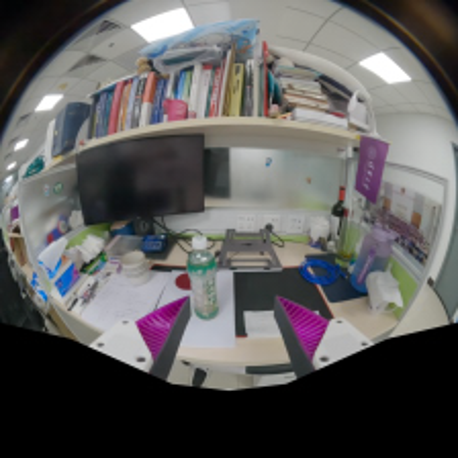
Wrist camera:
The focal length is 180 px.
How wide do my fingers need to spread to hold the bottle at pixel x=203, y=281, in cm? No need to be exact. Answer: roughly 6 cm
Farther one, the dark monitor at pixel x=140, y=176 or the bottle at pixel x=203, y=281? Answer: Probably the dark monitor.
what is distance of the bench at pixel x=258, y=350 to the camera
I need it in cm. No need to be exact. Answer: 32 cm or so.
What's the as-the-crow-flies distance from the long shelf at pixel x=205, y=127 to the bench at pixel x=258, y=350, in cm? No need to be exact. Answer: Around 62 cm.
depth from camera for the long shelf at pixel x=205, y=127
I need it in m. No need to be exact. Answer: The depth is 0.49 m.
